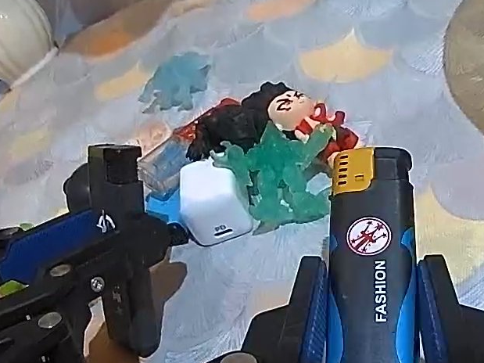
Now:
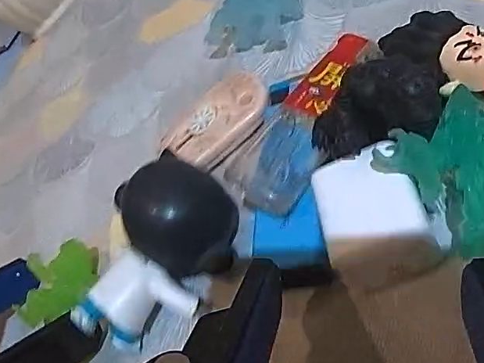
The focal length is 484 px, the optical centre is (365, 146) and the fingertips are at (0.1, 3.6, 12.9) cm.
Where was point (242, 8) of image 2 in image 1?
[166, 79]
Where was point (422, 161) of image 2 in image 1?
[239, 162]
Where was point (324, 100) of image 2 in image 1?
[195, 130]
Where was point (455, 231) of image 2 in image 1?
[253, 205]
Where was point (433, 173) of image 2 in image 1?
[244, 169]
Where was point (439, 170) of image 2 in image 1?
[248, 168]
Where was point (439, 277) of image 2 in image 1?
[249, 238]
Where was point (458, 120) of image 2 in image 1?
[266, 142]
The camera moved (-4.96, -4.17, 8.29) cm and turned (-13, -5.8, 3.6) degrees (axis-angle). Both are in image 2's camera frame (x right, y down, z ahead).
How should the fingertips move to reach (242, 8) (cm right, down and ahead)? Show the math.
In image 1: (166, 79)
Lens distortion: too large to triangulate
Depth ≈ 21.1 cm
Right of the camera ≈ -5.7 cm
Down from the camera ≈ -6.3 cm
Offset = (right, down, depth) − fingertips = (-5.7, -6.3, 21.1) − (0.1, 3.6, 12.9) = (-5.8, -9.9, 8.2) cm
If I closed now, would that point be between the fingertips? no
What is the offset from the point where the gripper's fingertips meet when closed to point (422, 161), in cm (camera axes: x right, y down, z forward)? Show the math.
In image 1: (239, 162)
Lens distortion: small
Without the rotation = (239, 162) rotated by (13, 5.8, -3.6) degrees = (286, 58)
Parallax in x = 286 − 422 = -136 px
Pixels from centre = 286 − 365 = -79 px
Depth = (focal length × move right − pixels from centre × move ahead) ÷ parallax = (484 × (-4.96) − (-79) × 8.29) ÷ (-136) = (-2400.64 − (-654.91)) ÷ (-136) = -1745.73 ÷ (-136) = 12.8 cm
Right of the camera = (x − centre x) × depth ÷ focal length = (422 − 365) × 12.8 ÷ 484 = 1.5 cm
Down from the camera = (y − centre y) × depth ÷ focal length = (161 − 146) × 12.8 ÷ 484 = 0.4 cm
Offset = (right, down, depth) − fingertips = (1.5, 0.4, 12.8) − (0.1, 3.6, 12.9) = (1.4, -3.2, -0.1) cm
If I closed now, would that point be between the fingertips? no
